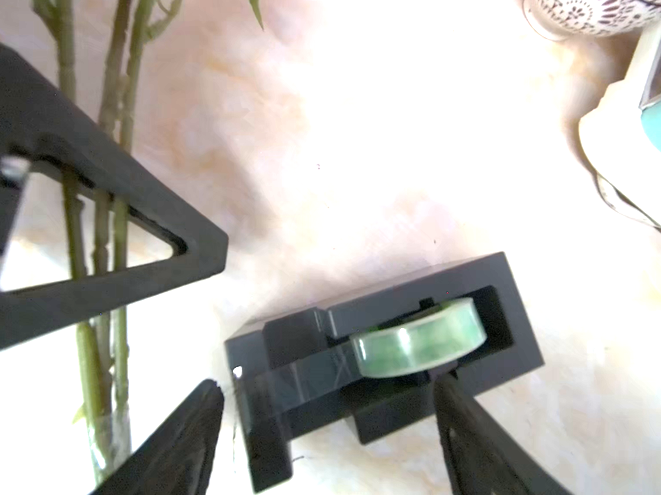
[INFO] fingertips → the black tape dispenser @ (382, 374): 2 centimetres
